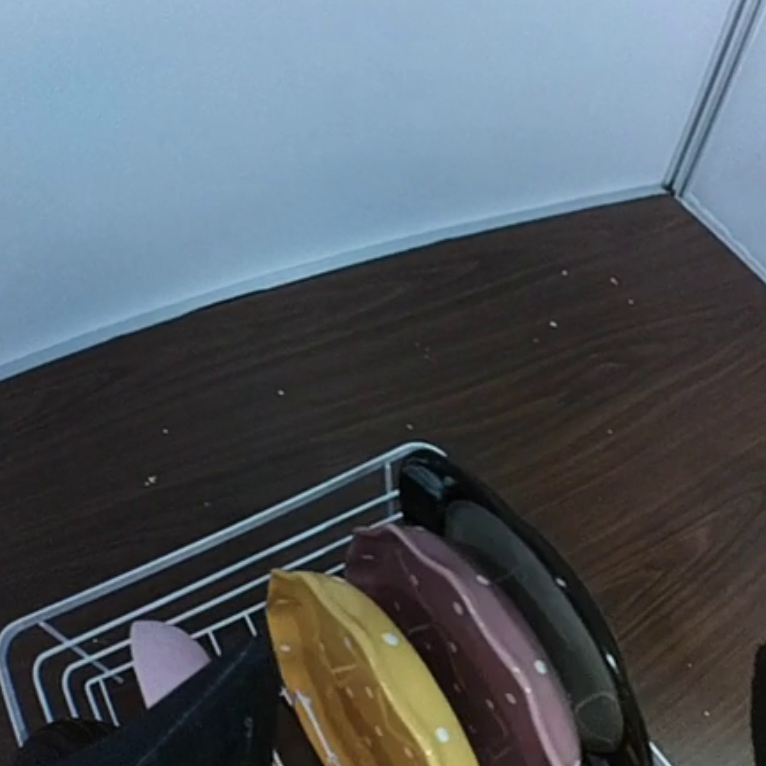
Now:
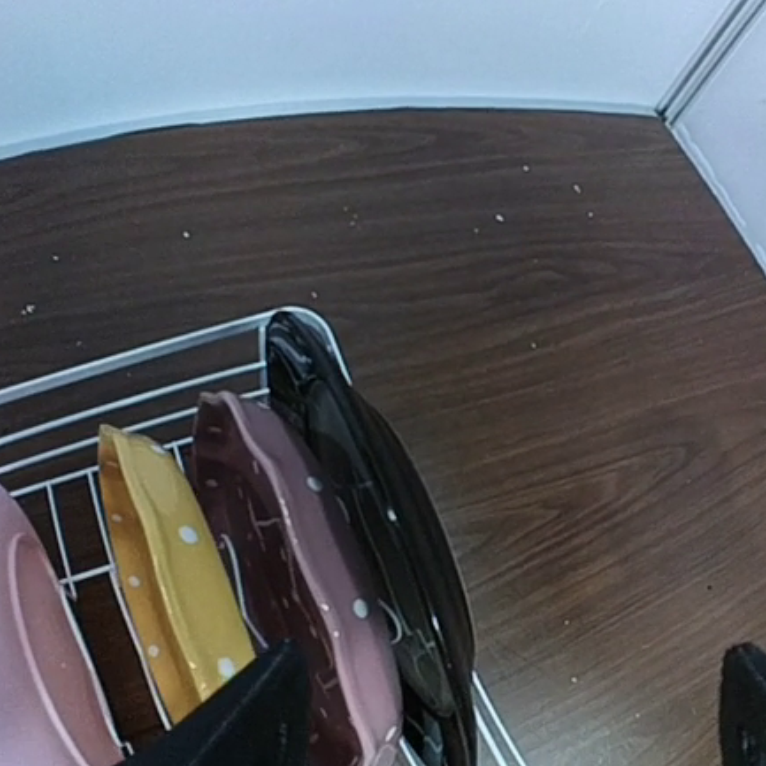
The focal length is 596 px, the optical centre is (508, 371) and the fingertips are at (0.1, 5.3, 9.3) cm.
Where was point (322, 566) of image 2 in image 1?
[506, 640]
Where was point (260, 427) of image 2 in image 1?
[424, 543]
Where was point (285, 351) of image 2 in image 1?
[426, 478]
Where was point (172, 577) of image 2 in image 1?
[388, 673]
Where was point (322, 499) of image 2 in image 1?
[492, 590]
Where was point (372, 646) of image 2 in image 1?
[554, 696]
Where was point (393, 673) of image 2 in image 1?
[570, 716]
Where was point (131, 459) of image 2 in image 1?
[322, 587]
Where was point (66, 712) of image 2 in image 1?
out of view
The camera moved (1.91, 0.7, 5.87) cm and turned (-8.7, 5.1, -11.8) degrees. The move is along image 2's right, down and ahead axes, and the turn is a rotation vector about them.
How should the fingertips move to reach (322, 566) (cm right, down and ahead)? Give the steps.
Match in image 1: (506, 640)
Lens distortion: too large to triangulate
Estimated depth ≈ 17.5 cm
Right of the camera ≈ -5.9 cm
Down from the camera ≈ 6.1 cm
Offset = (right, down, depth) - fingertips = (-5.9, 6.1, 17.5) - (0.1, 5.3, 9.3) = (-6.0, 0.8, 8.2) cm
Between the fingers? no
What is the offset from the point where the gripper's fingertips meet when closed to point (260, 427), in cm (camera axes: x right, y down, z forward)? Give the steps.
Match in image 1: (424, 543)
Lens distortion: too large to triangulate
Estimated depth ≈ 20.3 cm
Right of the camera ≈ -9.0 cm
Down from the camera ≈ 2.0 cm
Offset = (right, down, depth) - fingertips = (-9.0, 2.0, 20.3) - (0.1, 5.3, 9.3) = (-9.1, -3.3, 11.0) cm
Between the fingers? no
